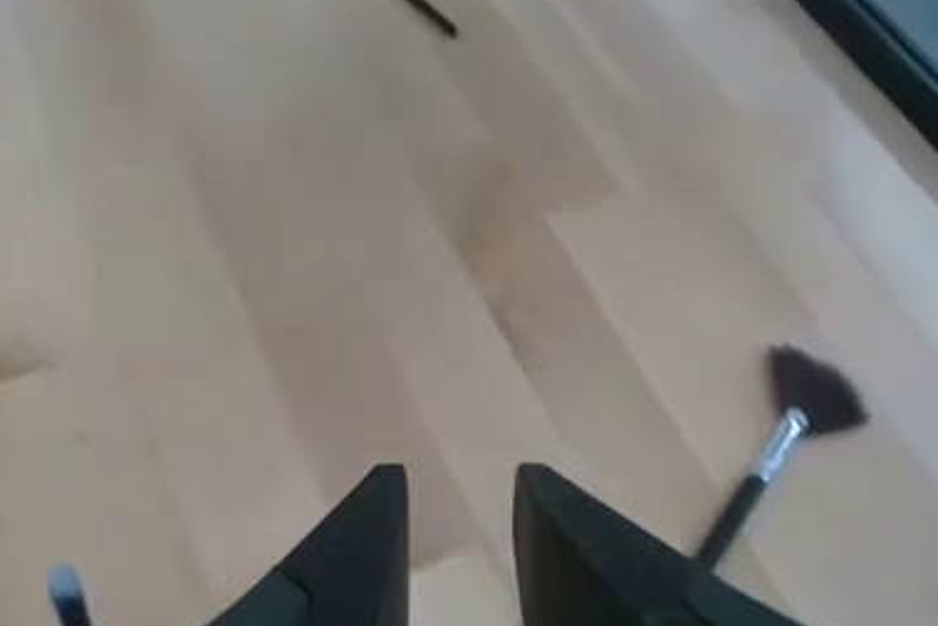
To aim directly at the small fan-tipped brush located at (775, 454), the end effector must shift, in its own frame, down.
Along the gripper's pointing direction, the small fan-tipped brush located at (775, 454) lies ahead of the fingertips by 7 inches.
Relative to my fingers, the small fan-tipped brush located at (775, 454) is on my right.
